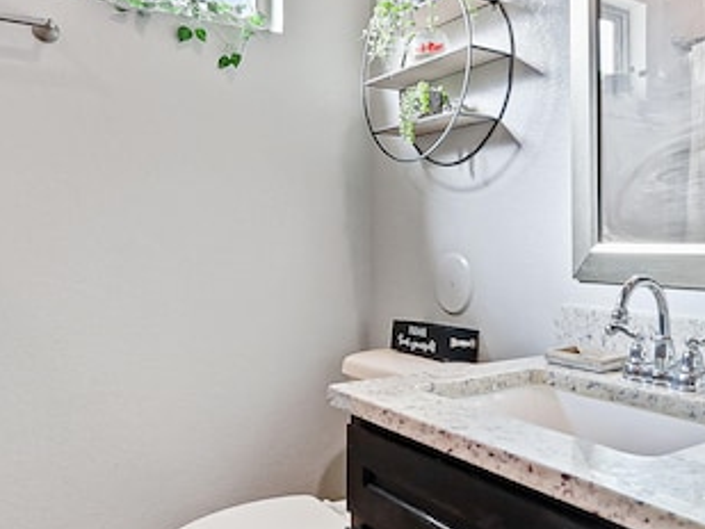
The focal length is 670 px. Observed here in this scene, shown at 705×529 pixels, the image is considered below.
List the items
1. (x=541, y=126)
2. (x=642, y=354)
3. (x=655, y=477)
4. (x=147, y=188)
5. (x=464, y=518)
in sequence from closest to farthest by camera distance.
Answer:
(x=655, y=477)
(x=464, y=518)
(x=642, y=354)
(x=541, y=126)
(x=147, y=188)

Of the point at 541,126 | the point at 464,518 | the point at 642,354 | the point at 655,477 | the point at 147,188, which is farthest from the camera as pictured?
the point at 147,188

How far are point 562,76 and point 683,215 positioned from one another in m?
0.44

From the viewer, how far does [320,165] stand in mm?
2078

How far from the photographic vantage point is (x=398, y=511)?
1001mm

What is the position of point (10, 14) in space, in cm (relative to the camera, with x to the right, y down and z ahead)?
(-79, -59, 163)

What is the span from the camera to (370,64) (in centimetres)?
209

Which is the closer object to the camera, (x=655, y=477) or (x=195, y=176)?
(x=655, y=477)

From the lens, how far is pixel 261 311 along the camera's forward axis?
201 cm

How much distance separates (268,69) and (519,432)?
1.44m

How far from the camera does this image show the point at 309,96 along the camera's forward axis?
80.8 inches

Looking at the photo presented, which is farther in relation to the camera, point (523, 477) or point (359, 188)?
point (359, 188)

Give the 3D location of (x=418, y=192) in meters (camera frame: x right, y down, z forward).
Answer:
(0.20, -0.21, 1.93)

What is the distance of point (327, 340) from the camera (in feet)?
6.96

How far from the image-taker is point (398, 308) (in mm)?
2047

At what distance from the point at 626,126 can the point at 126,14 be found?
1302 mm

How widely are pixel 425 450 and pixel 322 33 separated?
4.91 ft

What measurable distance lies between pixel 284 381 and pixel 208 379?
9.0 inches

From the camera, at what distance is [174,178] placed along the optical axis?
6.13ft

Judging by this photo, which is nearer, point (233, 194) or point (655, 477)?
point (655, 477)

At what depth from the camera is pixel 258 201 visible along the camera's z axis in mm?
1987

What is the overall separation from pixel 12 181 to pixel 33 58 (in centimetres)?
30

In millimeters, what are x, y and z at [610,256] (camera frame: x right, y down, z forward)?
(523, -17, 1311)
